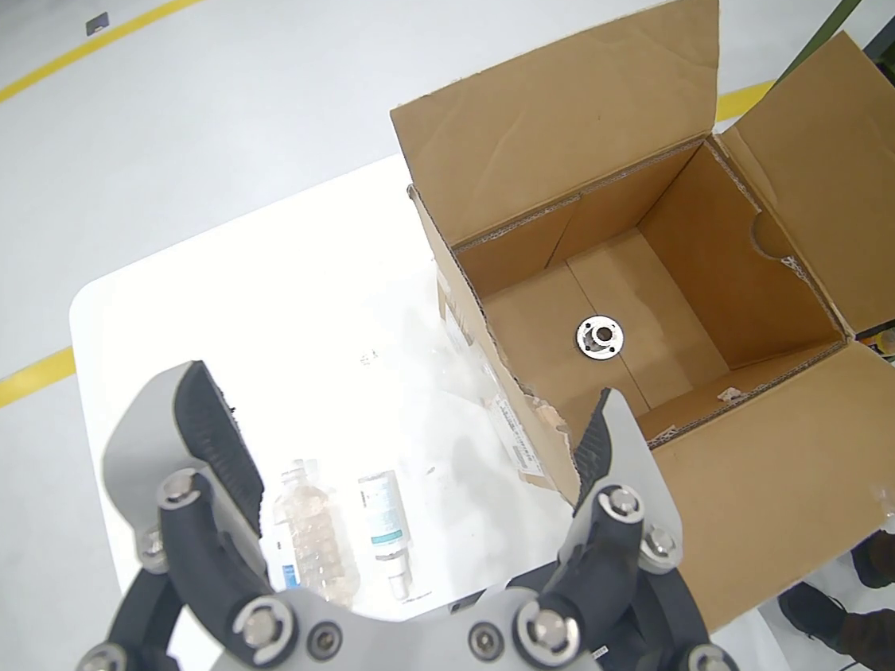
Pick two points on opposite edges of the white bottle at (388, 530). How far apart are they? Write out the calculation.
Real size ≈ 14.6 cm
Edges: (376, 473), (403, 599)
Size in pixels = √((403 - 376)² + (599 - 473)²) = 129 px
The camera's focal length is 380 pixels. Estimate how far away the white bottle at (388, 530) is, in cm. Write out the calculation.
Distance from the camera = focal length × real size / size in pixels = 380 × 14.6 / 129 = 43.0 cm
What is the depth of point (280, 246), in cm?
54.9
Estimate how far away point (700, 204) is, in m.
0.402
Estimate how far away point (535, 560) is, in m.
0.442
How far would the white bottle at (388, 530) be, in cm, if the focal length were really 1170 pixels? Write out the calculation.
Distance from the camera = focal length × real size / size in pixels = 1170 × 14.6 / 129 = 132.4 cm
